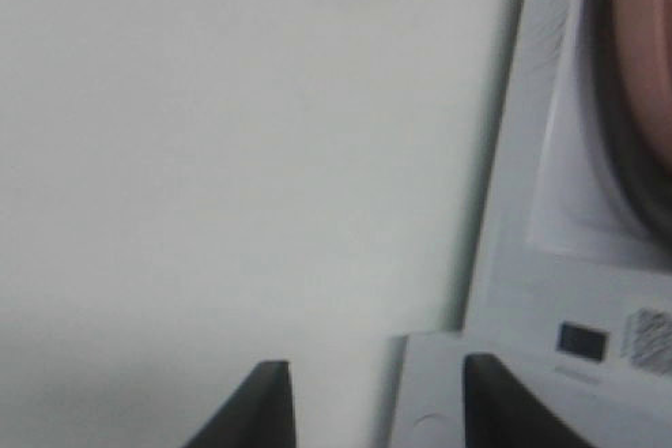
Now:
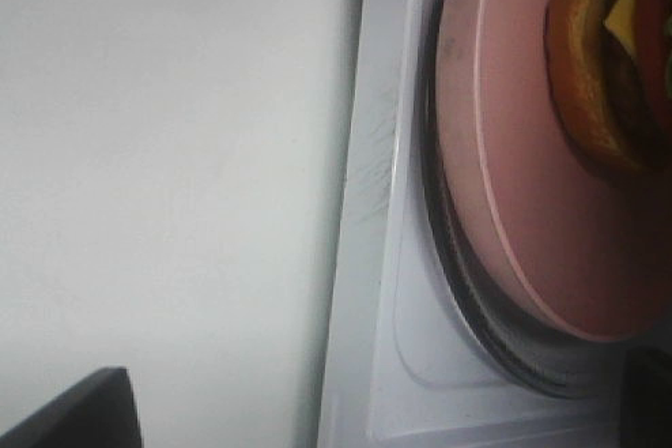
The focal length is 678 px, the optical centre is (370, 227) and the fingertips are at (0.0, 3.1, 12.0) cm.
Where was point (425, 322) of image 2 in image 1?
[575, 174]
